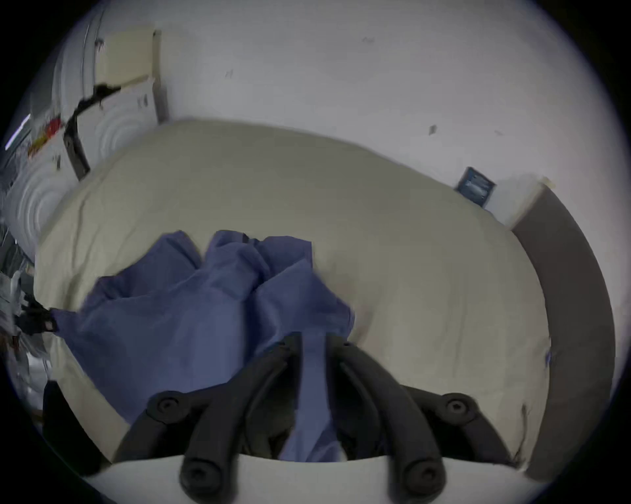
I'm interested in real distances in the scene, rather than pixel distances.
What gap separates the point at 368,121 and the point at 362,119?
1.07 inches

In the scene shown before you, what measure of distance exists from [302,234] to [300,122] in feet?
2.252

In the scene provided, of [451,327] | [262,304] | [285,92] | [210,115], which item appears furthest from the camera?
[210,115]

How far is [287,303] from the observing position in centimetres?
19.1

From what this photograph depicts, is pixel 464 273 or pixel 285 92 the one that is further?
pixel 285 92

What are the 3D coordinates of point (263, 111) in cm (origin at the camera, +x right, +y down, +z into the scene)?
(-25.3, -68.2, 71.3)

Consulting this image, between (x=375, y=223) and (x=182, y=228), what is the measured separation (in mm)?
378

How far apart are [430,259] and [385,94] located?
64.8 centimetres

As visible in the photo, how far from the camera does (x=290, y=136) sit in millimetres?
647

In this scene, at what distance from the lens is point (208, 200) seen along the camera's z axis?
338mm

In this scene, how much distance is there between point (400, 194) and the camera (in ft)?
1.568

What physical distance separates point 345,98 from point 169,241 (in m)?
0.774

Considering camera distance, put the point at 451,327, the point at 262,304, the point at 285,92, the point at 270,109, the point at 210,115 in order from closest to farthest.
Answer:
1. the point at 262,304
2. the point at 451,327
3. the point at 285,92
4. the point at 270,109
5. the point at 210,115

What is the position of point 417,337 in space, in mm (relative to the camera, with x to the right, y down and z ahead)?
(153, 127, 235)

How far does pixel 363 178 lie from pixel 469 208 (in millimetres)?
482

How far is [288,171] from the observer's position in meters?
0.447

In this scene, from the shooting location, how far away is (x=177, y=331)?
174 millimetres

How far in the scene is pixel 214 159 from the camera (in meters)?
0.450

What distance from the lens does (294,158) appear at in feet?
1.651

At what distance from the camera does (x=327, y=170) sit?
48.7 centimetres

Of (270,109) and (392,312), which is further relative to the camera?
(270,109)

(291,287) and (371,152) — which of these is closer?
(291,287)

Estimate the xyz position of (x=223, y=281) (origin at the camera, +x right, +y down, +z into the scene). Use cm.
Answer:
(-10.2, 3.2, 19.0)
